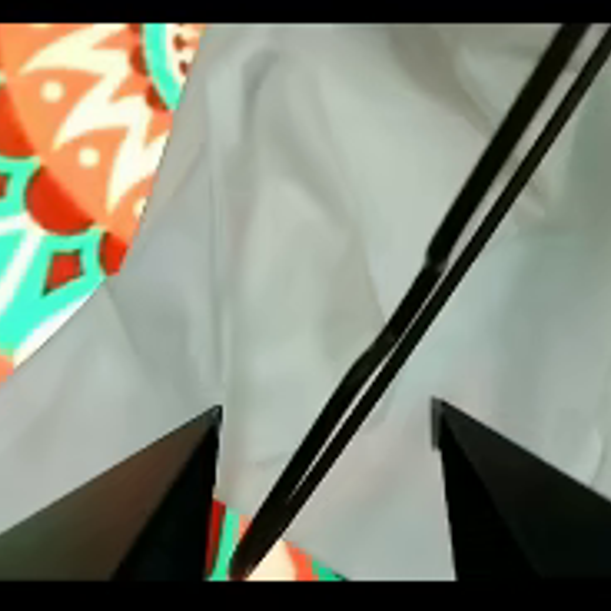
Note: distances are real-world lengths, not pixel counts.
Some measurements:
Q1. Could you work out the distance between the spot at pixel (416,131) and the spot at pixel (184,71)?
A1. 10 cm

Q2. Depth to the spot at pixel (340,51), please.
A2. 32 cm

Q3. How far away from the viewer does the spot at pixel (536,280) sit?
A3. 35 cm

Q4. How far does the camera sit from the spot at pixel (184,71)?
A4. 31 cm

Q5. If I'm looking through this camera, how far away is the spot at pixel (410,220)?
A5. 32 cm

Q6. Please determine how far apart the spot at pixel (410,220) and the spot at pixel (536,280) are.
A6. 7 cm

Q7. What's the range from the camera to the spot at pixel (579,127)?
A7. 35 cm

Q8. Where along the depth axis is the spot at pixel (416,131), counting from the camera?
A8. 32 cm

